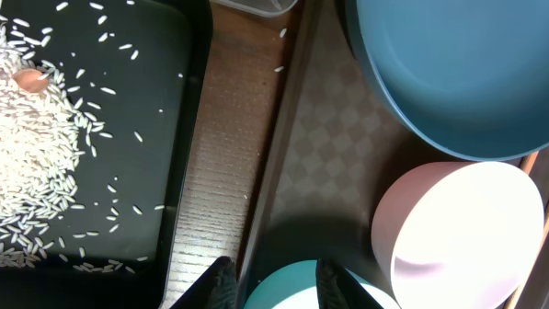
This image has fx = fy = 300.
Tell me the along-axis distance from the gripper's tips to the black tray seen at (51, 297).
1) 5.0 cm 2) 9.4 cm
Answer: 1) 5.0 cm
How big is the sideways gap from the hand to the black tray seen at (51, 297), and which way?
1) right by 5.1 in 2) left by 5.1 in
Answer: 2) left by 5.1 in
